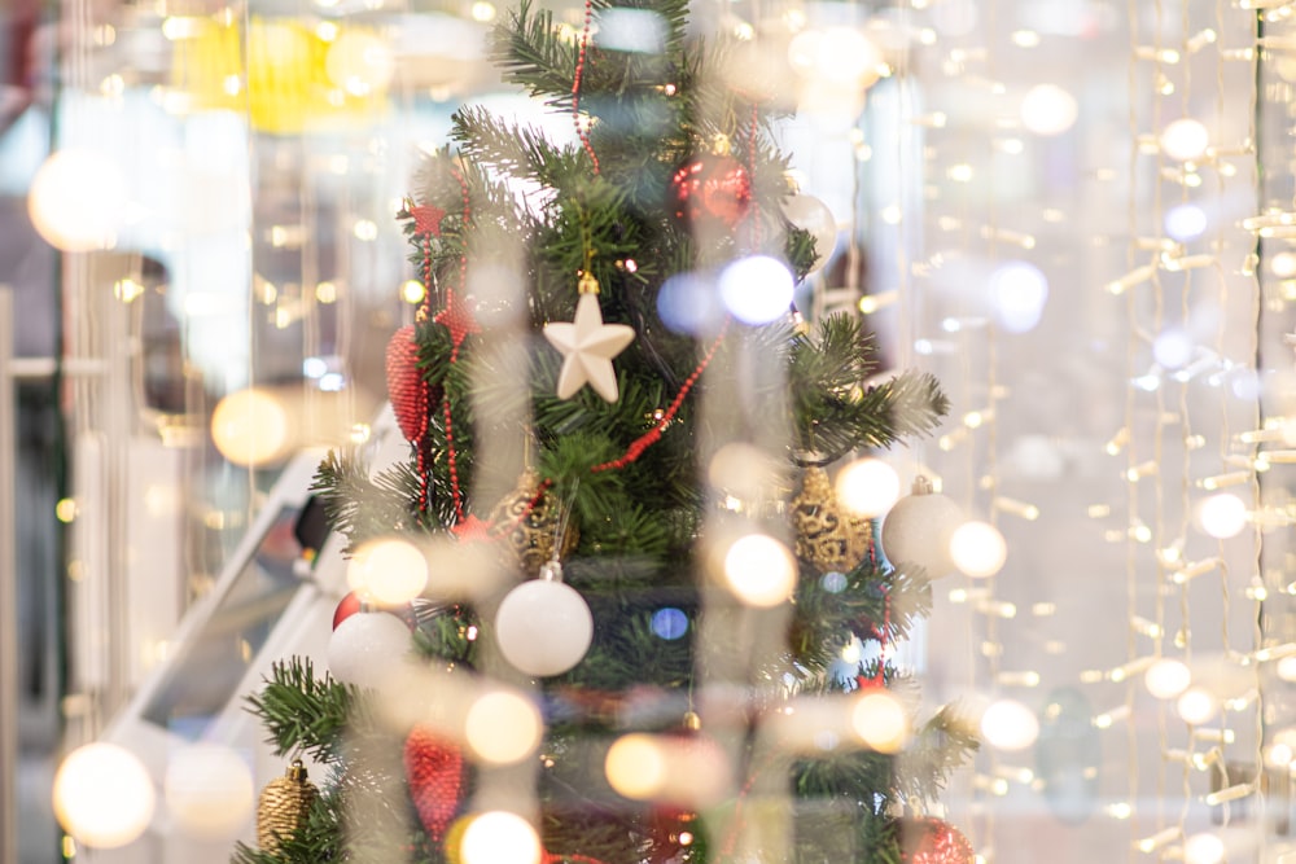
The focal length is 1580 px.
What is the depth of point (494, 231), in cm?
118.0
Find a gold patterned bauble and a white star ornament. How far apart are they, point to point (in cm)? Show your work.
Gold patterned bauble: at (827, 526), depth ~ 117.9 cm
White star ornament: at (589, 349), depth ~ 111.2 cm
Offset across the image ~ 21.8 cm
Depth offset = 117.9 - 111.2 = 6.7 cm
Total distance = sqrt(offset across the image**2 + depth offset**2) = sqrt(21.8**2 + 6.7**2) = 22.8 cm
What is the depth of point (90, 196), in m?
1.660
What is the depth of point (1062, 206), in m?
1.683
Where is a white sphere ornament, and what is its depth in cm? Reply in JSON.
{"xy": [543, 626], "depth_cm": 107.2}
